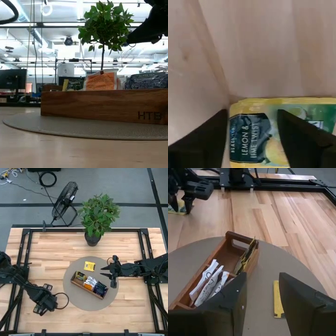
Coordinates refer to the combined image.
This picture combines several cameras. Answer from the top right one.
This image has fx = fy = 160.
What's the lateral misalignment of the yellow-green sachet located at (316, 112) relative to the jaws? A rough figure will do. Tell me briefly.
It's 4 cm to the right.
